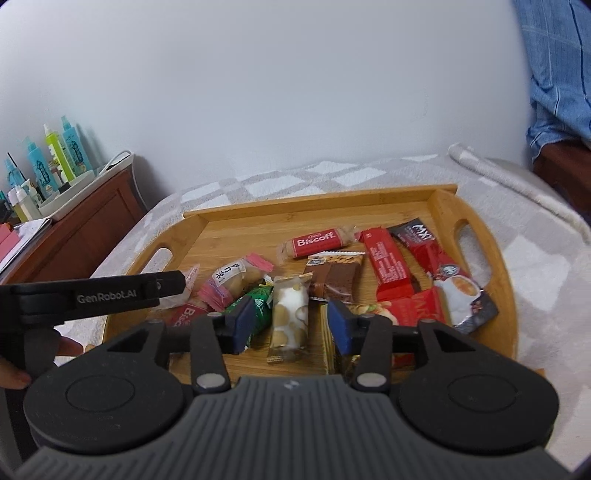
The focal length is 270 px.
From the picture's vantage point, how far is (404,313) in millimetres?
154

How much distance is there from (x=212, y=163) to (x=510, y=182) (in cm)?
61.1

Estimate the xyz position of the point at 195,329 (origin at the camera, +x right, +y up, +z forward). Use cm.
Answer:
(-3.1, -3.0, 8.0)

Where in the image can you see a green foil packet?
[258, 301]

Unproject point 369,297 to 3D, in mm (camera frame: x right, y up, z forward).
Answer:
(63, -51, 216)

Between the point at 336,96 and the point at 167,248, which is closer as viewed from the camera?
the point at 167,248

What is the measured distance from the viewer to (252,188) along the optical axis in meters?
0.499

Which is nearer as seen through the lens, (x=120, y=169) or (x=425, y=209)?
(x=425, y=209)

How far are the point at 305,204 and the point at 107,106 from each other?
2.082 feet

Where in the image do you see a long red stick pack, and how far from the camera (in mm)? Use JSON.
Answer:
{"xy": [388, 264], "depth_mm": 219}

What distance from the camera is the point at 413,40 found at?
385mm

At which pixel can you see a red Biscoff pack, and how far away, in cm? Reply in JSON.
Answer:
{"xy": [184, 313], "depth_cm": 23.8}

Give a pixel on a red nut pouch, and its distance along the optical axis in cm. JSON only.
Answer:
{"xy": [409, 308], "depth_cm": 15.7}

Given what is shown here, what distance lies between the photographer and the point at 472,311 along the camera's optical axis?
0.154 m

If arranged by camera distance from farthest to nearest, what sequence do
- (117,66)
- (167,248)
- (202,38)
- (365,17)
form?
1. (117,66)
2. (202,38)
3. (365,17)
4. (167,248)

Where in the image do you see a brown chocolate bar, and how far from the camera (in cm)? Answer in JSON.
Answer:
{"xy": [334, 275], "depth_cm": 22.6}

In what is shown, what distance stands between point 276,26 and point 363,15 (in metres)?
0.168

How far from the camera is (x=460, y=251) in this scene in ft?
0.726

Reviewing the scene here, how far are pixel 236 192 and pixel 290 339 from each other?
14.30 inches

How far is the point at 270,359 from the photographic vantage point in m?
0.184

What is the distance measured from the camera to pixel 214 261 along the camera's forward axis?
0.309 meters

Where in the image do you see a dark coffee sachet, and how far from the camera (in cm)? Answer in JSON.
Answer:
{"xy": [446, 273], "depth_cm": 18.9}

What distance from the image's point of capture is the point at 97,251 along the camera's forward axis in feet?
1.598
